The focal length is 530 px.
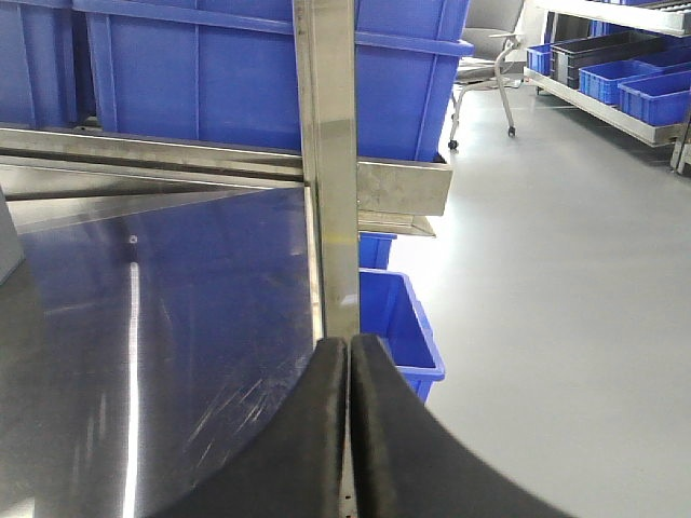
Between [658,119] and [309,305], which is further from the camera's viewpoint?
[658,119]

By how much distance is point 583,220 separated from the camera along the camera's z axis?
232.1cm

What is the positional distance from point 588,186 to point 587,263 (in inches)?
33.11

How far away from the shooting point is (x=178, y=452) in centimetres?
27.7

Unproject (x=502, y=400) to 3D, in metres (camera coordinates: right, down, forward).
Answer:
(0.403, 0.406, 1.366)

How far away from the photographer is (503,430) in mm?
1279

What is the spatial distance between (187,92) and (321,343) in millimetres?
607

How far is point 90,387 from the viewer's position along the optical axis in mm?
319

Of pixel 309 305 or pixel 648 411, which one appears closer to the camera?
pixel 309 305

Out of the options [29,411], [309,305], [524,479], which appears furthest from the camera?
[524,479]

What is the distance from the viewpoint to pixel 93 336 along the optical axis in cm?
36.4

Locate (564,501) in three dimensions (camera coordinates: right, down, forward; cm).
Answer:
(45.6, 54.0, 111.6)

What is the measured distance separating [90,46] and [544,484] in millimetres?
1157

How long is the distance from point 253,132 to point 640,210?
2.223 meters

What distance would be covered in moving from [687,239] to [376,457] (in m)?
2.481

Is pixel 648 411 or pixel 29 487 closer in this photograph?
pixel 29 487

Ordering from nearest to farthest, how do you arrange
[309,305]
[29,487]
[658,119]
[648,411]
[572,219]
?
[29,487] → [309,305] → [648,411] → [572,219] → [658,119]

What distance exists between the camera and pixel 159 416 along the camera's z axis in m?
0.300

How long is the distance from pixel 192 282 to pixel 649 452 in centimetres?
121.5

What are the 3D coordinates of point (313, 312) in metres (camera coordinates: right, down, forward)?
(-0.022, 0.052, 0.390)

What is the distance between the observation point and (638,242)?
2128 millimetres

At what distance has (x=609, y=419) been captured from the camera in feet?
4.280

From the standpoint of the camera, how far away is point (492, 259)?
202.8cm
